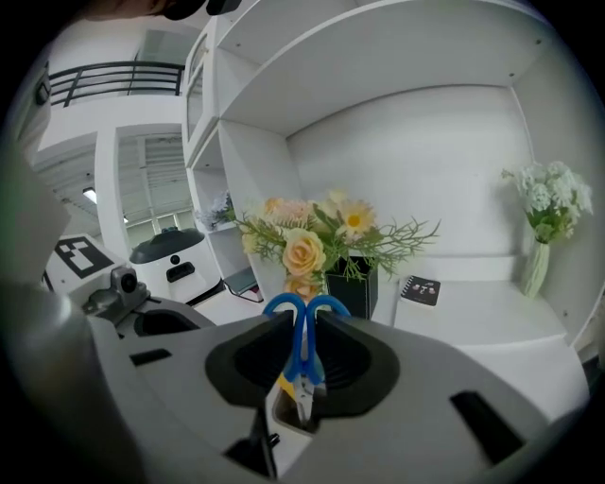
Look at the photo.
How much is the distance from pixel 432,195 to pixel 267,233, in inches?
14.8 inches
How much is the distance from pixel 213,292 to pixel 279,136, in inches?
36.9 inches
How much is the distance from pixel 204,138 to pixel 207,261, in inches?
30.0 inches
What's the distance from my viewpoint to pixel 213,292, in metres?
0.804 metres
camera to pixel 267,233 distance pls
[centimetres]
16.7 centimetres
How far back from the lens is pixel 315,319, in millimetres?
103 millimetres
